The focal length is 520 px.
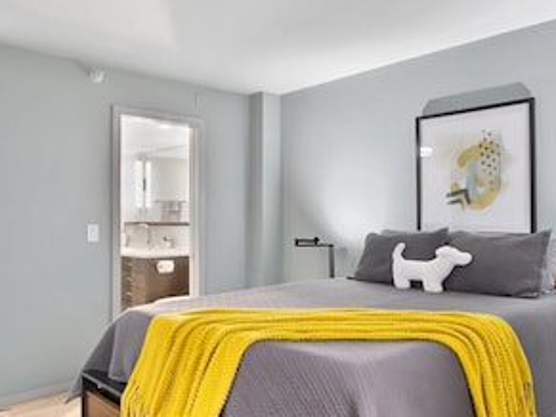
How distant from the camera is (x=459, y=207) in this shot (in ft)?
11.4

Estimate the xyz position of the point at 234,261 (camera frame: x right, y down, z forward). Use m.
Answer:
(-0.39, 0.50, 4.94)

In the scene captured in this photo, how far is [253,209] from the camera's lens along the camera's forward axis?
5.02m

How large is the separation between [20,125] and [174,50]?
118 centimetres

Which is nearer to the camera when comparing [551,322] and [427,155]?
[551,322]

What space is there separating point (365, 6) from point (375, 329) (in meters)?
1.95

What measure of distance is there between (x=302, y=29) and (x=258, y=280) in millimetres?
2415

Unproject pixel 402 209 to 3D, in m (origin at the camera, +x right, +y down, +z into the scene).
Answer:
(0.97, 0.01, 3.90)

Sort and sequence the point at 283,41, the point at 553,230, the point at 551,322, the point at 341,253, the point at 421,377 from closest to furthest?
1. the point at 421,377
2. the point at 551,322
3. the point at 553,230
4. the point at 283,41
5. the point at 341,253

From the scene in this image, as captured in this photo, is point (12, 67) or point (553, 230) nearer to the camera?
point (553, 230)

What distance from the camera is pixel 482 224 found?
3.33 meters

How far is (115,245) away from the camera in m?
4.18

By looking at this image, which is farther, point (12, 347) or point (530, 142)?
point (12, 347)

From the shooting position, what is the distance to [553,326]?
2.30 meters

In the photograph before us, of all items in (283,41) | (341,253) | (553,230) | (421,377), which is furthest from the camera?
(341,253)

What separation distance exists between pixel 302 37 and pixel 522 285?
2.07m

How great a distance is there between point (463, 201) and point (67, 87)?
2.96m

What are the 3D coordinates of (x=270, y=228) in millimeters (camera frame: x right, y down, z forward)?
(-47, 198, 4937)

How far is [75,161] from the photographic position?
4.02m

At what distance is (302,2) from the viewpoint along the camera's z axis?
2939mm

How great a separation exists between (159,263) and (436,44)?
10.9ft

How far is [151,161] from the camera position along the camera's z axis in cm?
688

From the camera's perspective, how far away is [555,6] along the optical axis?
2835mm
